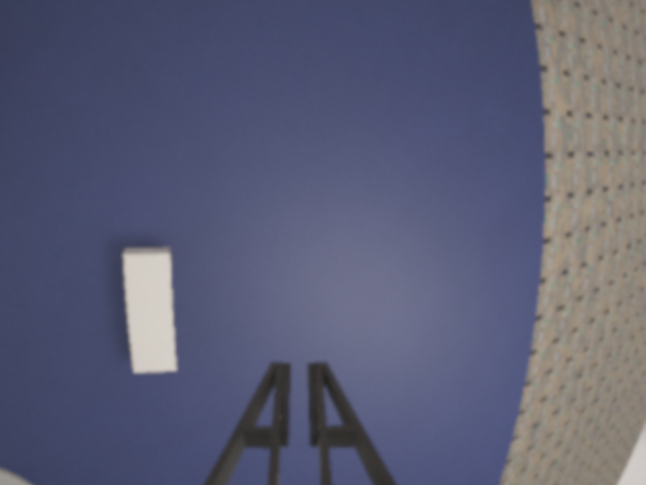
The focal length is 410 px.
distance from camera to the block at (150, 309) = 24.8 centimeters
point (468, 88) or point (206, 28) nearer camera = point (206, 28)
point (2, 286) camera depth = 21.8 centimeters
point (377, 169) distance from lens = 31.0 centimeters
